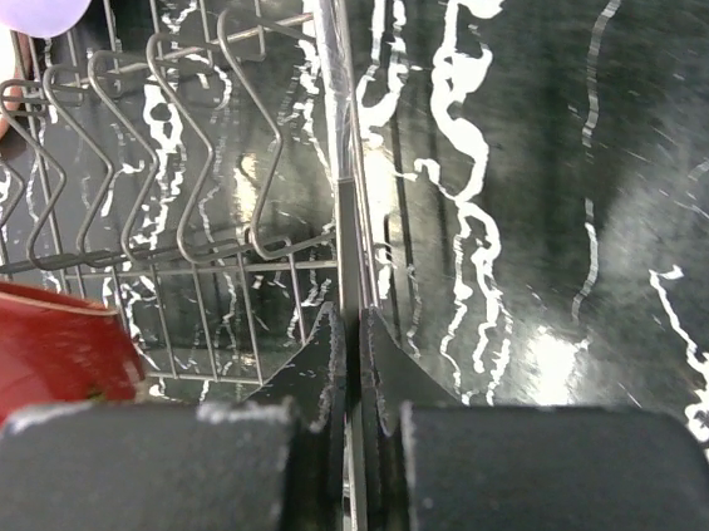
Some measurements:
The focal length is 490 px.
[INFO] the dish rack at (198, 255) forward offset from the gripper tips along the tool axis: 10 cm.
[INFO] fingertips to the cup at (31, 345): 10 cm.
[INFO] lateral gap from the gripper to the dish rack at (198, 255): Left by 9 cm.
